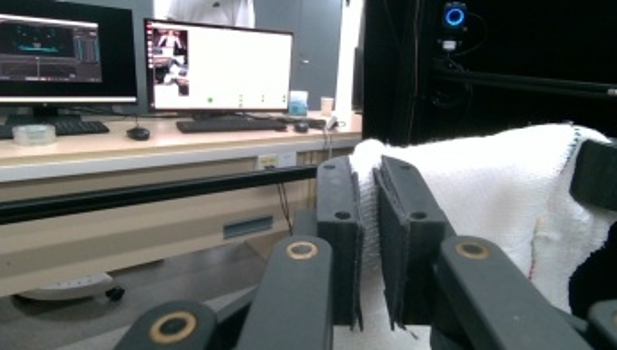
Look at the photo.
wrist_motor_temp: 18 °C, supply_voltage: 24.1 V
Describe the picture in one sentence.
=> A dark robot gripper is at a white cloth, with a desk holding computer monitors and keyboards in the background.
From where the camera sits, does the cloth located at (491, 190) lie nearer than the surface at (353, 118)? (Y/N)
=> Y
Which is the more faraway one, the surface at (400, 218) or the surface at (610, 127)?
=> surface at (610, 127)
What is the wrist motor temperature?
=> 18 °C
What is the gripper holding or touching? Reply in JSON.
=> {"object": "white cloth"}
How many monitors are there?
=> Two monitors
